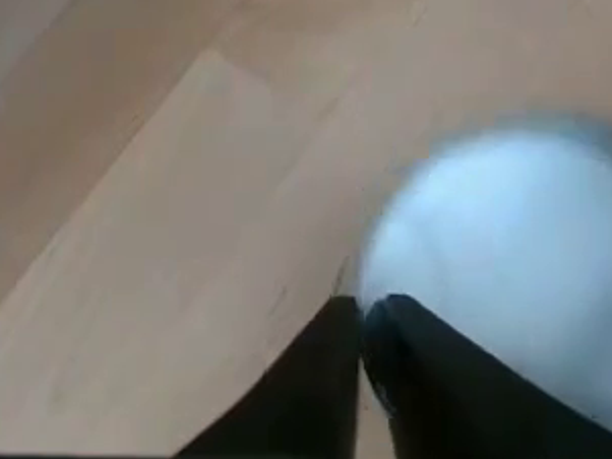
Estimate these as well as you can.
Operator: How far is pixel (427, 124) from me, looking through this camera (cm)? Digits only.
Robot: 21.5
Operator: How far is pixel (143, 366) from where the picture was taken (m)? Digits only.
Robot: 0.198
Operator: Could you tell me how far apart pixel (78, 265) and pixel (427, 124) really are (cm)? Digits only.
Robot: 12.0
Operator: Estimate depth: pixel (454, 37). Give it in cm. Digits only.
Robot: 22.0
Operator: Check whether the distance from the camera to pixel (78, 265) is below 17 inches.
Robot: yep
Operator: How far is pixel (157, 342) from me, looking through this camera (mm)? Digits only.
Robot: 200
